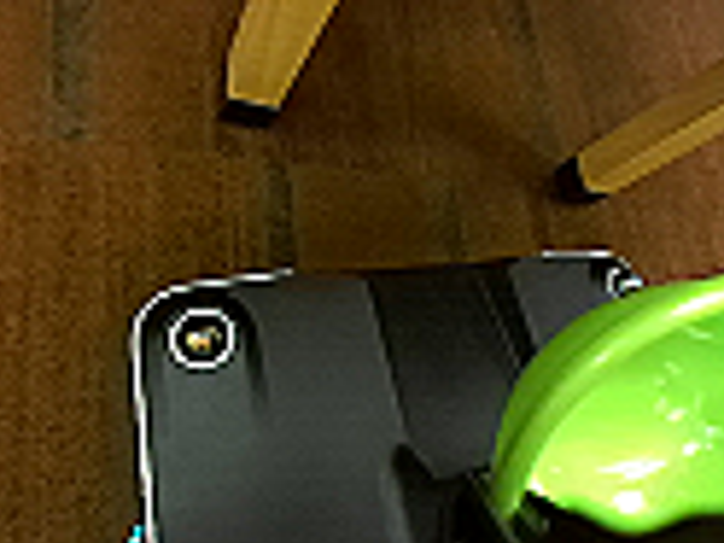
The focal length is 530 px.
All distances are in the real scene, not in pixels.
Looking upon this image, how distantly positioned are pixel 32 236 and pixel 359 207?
1.521ft

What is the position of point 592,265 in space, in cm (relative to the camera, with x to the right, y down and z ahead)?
(31.1, -0.8, 69.6)

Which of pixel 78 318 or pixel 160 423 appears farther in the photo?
pixel 78 318

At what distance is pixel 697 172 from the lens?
4.538 ft

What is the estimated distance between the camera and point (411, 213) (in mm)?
946

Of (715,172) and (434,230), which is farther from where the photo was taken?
(715,172)

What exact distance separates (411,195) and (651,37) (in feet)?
3.497

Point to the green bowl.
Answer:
(703, 399)

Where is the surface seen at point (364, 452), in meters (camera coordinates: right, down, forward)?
(0.003, 0.164, 0.480)

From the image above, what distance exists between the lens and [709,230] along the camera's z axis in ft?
4.349

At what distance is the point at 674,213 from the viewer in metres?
1.283

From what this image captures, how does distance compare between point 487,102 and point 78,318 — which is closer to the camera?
point 78,318

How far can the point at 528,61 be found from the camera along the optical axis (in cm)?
121.2

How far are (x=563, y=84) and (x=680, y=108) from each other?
42.1 centimetres

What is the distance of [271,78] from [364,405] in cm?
47.9

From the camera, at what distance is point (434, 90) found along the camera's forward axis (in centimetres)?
106.0

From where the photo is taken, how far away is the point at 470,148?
105.3 centimetres

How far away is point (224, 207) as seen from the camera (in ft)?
2.642
